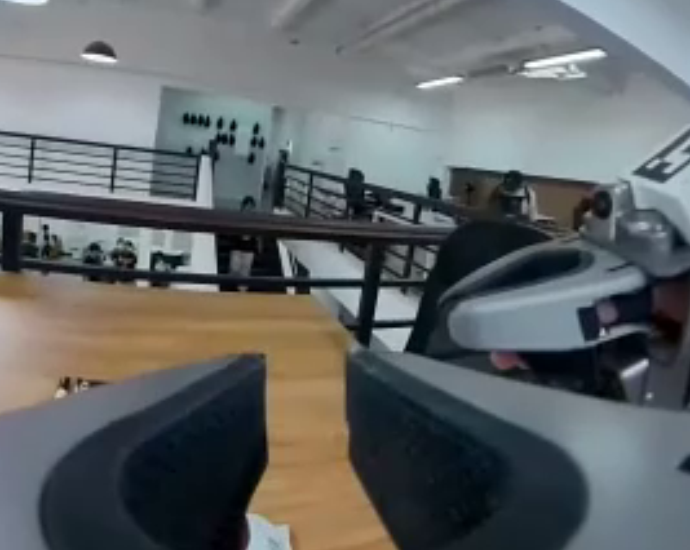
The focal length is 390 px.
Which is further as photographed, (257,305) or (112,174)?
(112,174)

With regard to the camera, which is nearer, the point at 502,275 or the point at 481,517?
the point at 481,517

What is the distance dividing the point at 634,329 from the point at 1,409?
29.55 inches

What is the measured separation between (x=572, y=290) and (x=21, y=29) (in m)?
6.342

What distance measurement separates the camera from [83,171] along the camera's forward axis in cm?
486.0

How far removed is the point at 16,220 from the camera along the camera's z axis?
930 millimetres

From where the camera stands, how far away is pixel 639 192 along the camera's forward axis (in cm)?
19.5

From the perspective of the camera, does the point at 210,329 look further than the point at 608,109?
No

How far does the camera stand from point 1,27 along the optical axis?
3.332 meters

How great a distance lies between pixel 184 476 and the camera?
3.54 inches

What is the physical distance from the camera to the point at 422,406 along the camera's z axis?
9.5 centimetres

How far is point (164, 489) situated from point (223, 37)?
5780mm

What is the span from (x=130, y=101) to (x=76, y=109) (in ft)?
2.686

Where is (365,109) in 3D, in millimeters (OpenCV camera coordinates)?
(345, -2469, 5496)

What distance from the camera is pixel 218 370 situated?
0.107 metres

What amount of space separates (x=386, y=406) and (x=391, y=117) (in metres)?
6.135

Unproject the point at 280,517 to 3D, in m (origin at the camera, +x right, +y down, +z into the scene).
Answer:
(-0.076, 0.318, 0.487)

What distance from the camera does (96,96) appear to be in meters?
4.555

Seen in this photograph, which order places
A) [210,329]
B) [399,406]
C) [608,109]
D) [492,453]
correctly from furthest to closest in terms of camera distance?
[608,109], [210,329], [399,406], [492,453]

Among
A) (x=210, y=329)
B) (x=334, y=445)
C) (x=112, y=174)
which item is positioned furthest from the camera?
(x=112, y=174)

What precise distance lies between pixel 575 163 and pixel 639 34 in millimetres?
3314

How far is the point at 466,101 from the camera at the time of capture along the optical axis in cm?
556.1

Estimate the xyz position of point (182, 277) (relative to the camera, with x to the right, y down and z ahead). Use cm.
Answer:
(-51.0, 2.2, 118.3)
